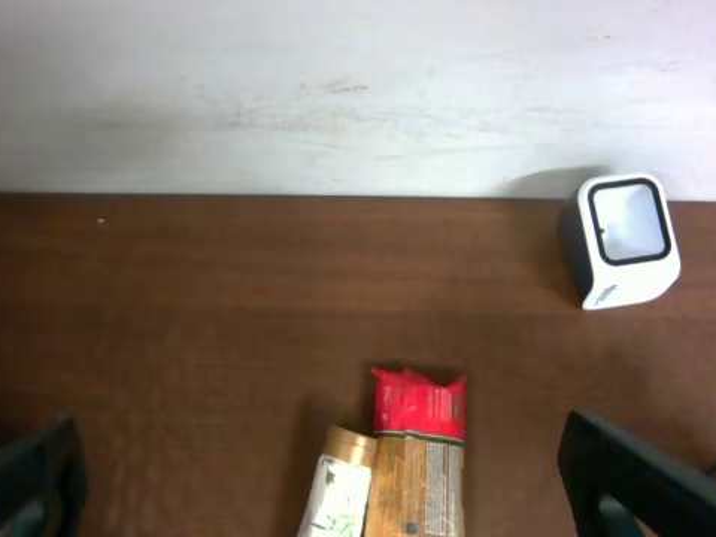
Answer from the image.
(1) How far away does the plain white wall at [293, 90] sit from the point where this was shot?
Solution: Maybe 45.8cm.
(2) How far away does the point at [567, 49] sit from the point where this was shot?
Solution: Maybe 41.4cm.
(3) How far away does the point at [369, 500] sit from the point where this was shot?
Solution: Maybe 43.1cm.
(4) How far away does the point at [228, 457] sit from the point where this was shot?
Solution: Maybe 47.0cm.
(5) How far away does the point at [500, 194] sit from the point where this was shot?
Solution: Maybe 60.9cm.
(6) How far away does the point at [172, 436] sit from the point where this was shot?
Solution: Maybe 47.7cm.
